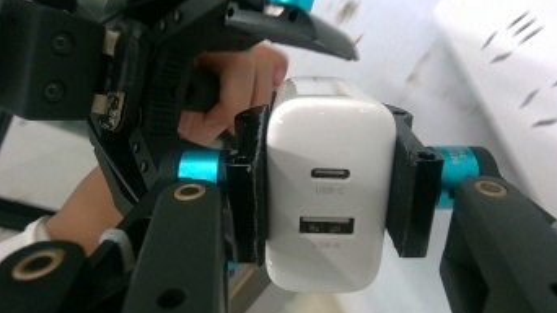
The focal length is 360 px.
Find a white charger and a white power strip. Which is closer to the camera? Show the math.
White charger: at (331, 126), depth ≈ 9.0 cm
White power strip: at (536, 17), depth ≈ 15.8 cm
Comparison: 9.0 < 15.8
Closer to the camera: white charger
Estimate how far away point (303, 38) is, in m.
0.109
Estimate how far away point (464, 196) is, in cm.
7.3
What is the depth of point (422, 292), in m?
0.184
